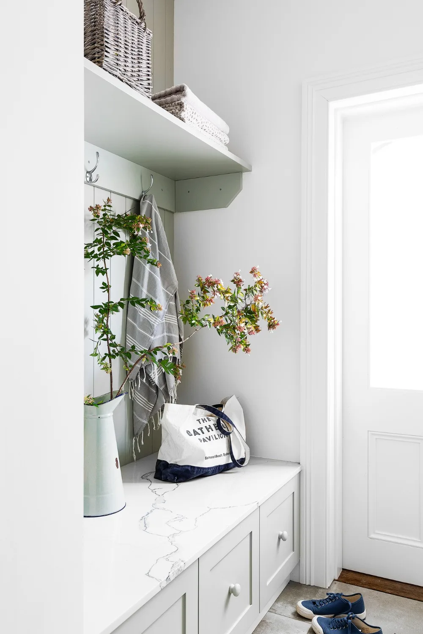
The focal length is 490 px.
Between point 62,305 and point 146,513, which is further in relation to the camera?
point 146,513

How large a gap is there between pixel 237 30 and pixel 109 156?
2.74 feet

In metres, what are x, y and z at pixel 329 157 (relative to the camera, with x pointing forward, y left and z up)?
(1.84, -0.45, 0.61)

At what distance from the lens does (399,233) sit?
6.31 ft

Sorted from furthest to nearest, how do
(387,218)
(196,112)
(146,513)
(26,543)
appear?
(387,218)
(196,112)
(146,513)
(26,543)

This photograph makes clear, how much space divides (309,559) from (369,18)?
2.04 metres

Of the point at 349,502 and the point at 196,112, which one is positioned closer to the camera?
the point at 196,112

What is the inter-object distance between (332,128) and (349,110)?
11 cm

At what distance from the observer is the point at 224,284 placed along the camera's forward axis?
2.04 metres

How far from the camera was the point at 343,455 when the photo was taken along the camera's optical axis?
2.01 m

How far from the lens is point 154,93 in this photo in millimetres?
1931

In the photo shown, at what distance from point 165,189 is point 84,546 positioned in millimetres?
1427

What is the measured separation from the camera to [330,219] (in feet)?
6.08

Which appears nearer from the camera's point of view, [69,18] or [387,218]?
[69,18]

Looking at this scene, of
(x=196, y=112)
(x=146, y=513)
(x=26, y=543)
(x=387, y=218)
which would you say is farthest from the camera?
(x=387, y=218)

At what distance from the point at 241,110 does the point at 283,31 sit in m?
0.33

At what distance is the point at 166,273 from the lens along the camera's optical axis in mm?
1916

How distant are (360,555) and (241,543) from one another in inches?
32.5

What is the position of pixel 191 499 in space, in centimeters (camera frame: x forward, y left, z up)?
(149, 6, -56)

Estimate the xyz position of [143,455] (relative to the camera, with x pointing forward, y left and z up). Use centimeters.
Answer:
(198, 28, -57)

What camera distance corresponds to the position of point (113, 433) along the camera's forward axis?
1.43m

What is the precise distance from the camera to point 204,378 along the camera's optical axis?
6.89 feet

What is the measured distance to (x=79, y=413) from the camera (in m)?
0.75
